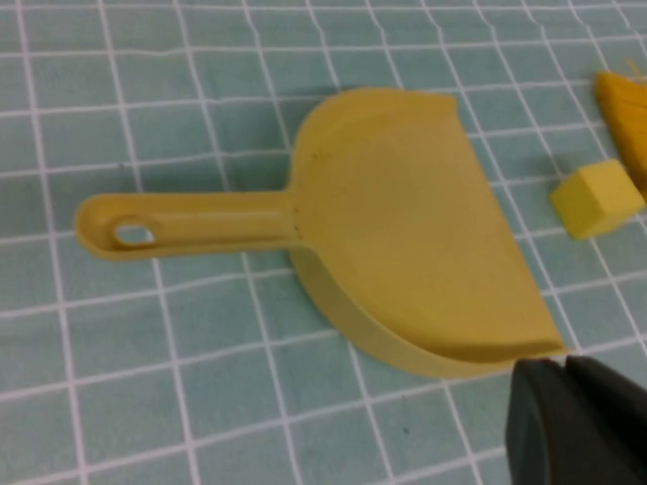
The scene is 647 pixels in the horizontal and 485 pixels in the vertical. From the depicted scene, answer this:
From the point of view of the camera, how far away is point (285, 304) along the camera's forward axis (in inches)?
14.96

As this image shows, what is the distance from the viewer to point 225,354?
0.355 metres

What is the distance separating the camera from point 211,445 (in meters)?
0.329

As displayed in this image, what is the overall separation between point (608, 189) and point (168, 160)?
316mm

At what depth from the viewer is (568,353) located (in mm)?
420

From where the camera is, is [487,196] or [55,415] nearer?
[55,415]

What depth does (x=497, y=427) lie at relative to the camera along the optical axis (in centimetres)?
37.9

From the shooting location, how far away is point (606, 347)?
0.430m

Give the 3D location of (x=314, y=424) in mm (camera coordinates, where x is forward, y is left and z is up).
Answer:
(349, 3, -99)

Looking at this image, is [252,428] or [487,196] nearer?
[252,428]

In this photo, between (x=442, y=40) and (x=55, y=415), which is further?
(x=442, y=40)

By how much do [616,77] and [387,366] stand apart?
38.7 cm

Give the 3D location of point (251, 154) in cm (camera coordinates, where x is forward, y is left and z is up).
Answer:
(42.8, 4.8, 6.9)

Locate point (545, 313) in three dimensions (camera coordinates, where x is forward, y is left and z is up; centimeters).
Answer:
(42.9, -15.7, -4.3)

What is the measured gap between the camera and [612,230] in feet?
1.598

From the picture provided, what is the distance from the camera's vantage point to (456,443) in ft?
1.204

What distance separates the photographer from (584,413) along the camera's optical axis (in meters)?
0.089

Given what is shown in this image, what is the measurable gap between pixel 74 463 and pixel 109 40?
0.292 m

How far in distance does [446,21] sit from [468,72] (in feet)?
0.201

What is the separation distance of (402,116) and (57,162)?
0.252 m

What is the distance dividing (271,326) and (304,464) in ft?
0.267
